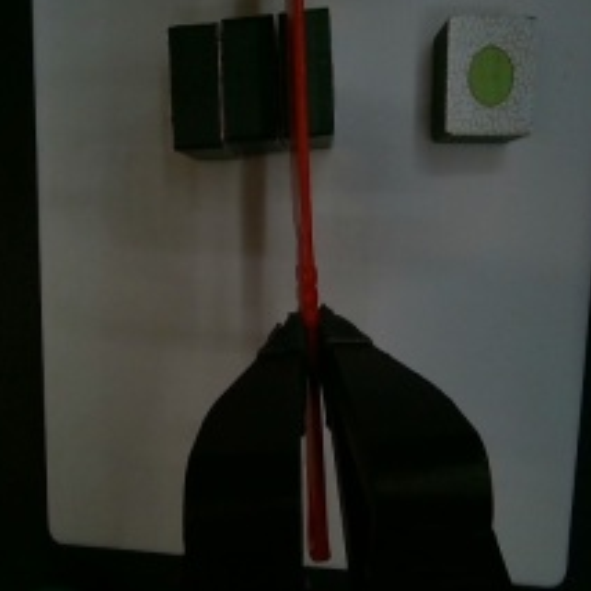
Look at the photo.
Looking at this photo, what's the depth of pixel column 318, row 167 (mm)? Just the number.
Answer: 207
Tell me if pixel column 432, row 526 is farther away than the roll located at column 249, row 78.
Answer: no
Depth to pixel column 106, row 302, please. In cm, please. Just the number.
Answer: 22.0
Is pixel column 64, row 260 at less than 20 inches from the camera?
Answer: yes
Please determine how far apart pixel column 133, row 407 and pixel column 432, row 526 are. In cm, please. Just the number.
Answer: 18.8
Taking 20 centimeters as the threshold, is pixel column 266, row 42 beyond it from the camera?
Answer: no
